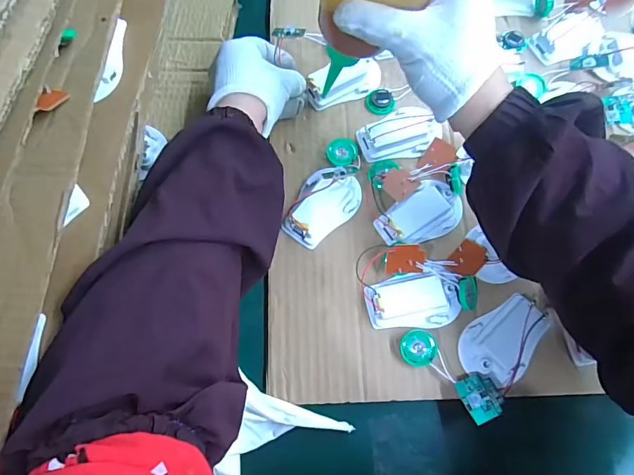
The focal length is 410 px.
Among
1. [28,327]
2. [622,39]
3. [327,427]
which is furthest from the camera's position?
[622,39]

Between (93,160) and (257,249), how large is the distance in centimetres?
12.1

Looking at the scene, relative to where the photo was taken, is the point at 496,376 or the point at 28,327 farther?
the point at 496,376

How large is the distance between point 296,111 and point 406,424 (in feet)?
0.957

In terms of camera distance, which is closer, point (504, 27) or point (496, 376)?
point (496, 376)

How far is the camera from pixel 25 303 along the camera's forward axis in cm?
22.3

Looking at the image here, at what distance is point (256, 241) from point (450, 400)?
19.9 cm

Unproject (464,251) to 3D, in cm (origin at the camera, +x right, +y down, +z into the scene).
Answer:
(12.7, 1.2, 35.4)

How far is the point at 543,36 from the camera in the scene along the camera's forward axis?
413 mm

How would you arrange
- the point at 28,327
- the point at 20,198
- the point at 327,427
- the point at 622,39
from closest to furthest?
the point at 28,327
the point at 20,198
the point at 327,427
the point at 622,39

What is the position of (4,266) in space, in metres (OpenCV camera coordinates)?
(-0.175, 0.016, 0.230)

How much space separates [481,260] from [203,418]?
0.246m

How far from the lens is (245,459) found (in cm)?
31.7

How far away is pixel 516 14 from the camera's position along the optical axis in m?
0.439

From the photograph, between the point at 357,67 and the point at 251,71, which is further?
the point at 357,67

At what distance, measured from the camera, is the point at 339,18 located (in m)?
0.261

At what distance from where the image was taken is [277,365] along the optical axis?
13.28 inches

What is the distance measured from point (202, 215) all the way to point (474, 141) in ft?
0.596

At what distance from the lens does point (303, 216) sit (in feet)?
1.166

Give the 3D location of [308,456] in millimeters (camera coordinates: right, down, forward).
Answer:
(-6, 171, 321)

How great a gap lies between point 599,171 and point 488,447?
22.0cm

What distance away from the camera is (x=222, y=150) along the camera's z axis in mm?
274

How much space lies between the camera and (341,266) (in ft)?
1.183
